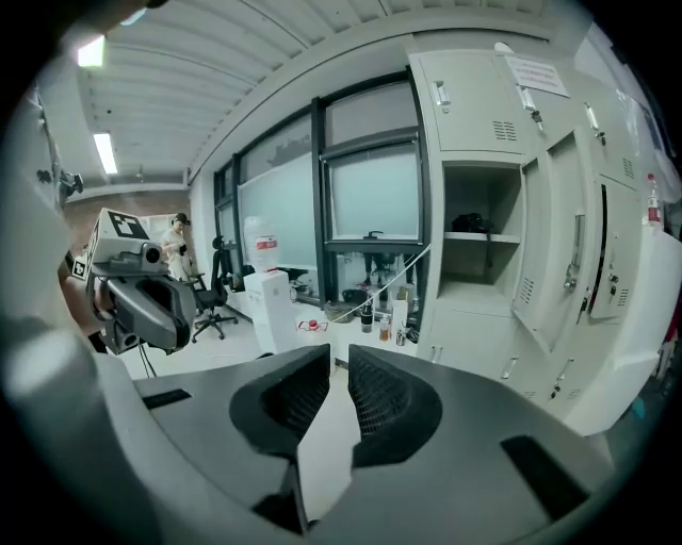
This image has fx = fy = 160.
### The spot at x=390, y=208 — depth? Report lengths in metres.
around 1.2 meters

### Out of the spot at x=396, y=143 and the spot at x=340, y=161, which one is the farther away?
the spot at x=340, y=161

### How far into the scene is the spot at x=370, y=306, counting from the camera? Report lengths in metres.
around 1.3 meters

